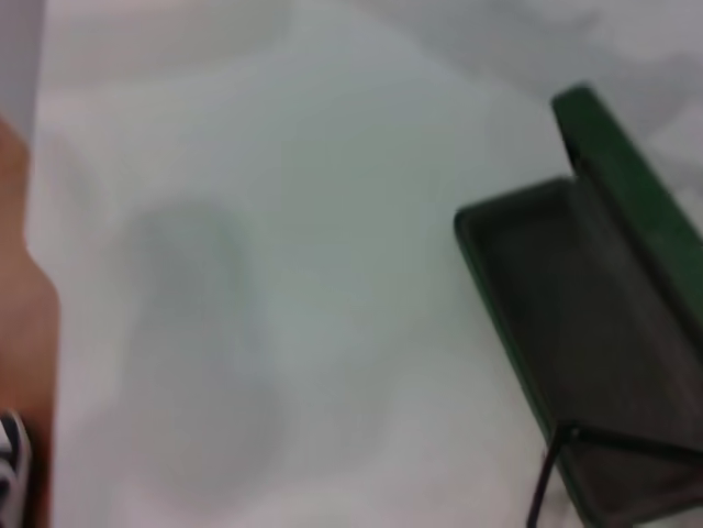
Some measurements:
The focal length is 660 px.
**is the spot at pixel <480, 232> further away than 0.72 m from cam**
No

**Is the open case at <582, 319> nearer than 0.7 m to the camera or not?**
Yes

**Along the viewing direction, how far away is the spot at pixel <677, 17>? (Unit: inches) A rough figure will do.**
About 15 in.

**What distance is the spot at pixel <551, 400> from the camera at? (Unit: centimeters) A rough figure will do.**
About 27 cm.

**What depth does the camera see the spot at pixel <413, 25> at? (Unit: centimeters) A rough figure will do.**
That's 39 cm.

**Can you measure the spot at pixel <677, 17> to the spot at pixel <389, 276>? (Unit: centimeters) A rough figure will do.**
~22 cm

